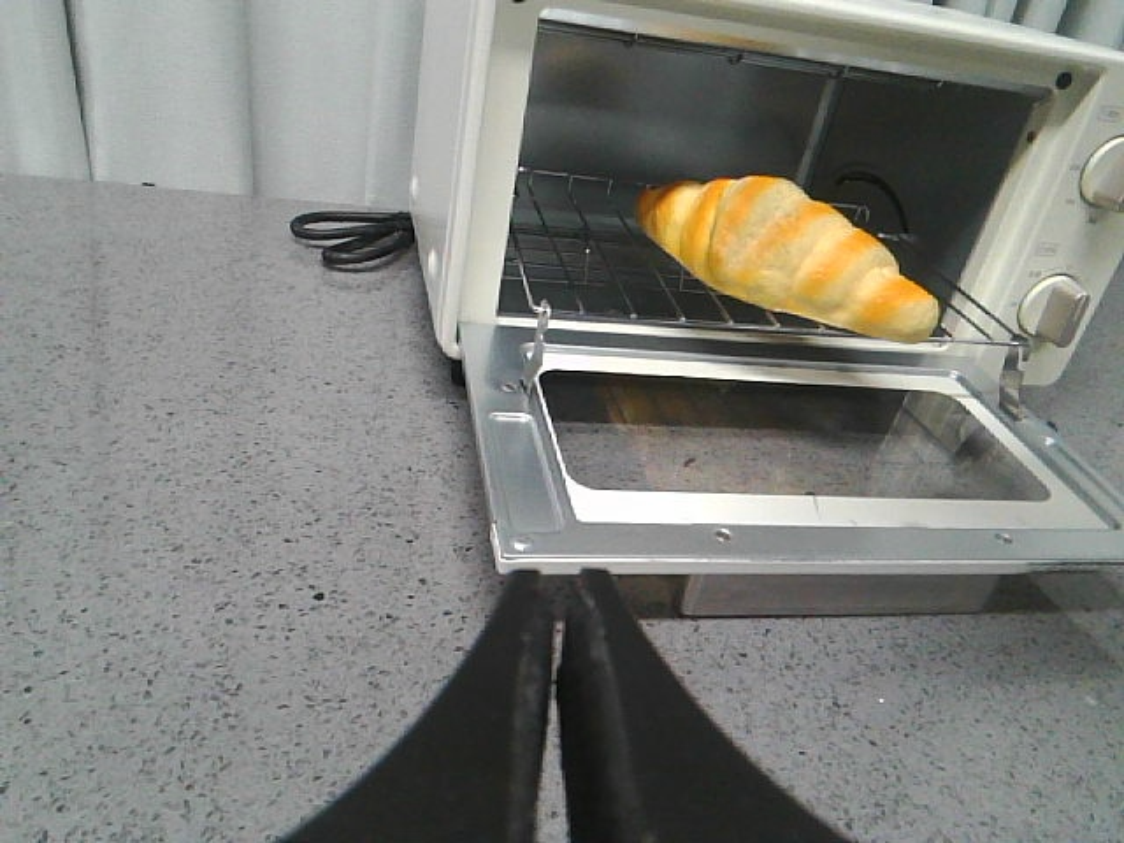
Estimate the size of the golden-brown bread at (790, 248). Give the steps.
Physical span ≈ 14.8 cm
Edge pixels: (640, 198), (931, 296)
Span in the image = √((931 - 640)² + (296 - 198)²) = 307 px
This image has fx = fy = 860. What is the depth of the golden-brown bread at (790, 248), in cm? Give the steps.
Depth = focal length × physical span / span in the image = 860 × 14.8 / 307 = 41.5 cm
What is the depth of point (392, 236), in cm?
58.7
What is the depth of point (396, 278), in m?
0.55
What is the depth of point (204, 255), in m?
0.53
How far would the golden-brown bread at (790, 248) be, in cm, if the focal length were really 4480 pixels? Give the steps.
Depth = focal length × physical span / span in the image = 4480 × 14.8 / 307 = 216.0 cm
